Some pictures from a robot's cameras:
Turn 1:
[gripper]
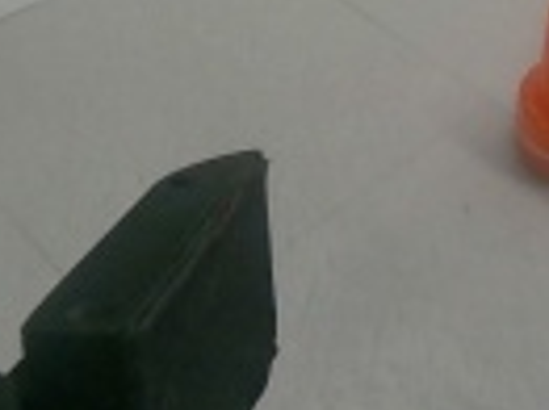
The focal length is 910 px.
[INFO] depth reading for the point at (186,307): 7.9 centimeters
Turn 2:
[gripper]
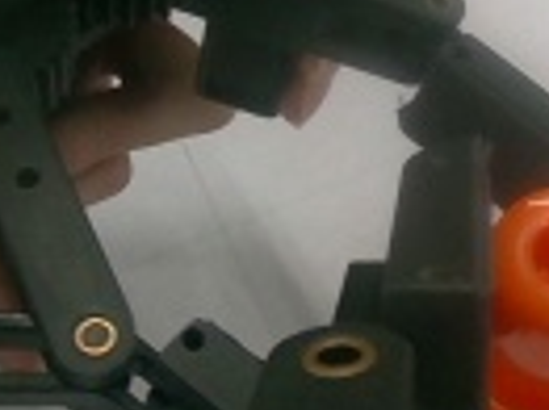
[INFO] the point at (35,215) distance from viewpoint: 12.4 centimeters
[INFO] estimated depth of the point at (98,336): 11.9 centimeters
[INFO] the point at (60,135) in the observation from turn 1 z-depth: 20.8 centimeters
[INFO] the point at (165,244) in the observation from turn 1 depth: 8.4 centimeters
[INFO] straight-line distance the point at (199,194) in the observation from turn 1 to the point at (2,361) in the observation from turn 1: 9.3 centimeters
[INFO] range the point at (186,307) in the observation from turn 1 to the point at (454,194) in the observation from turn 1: 11.2 centimeters
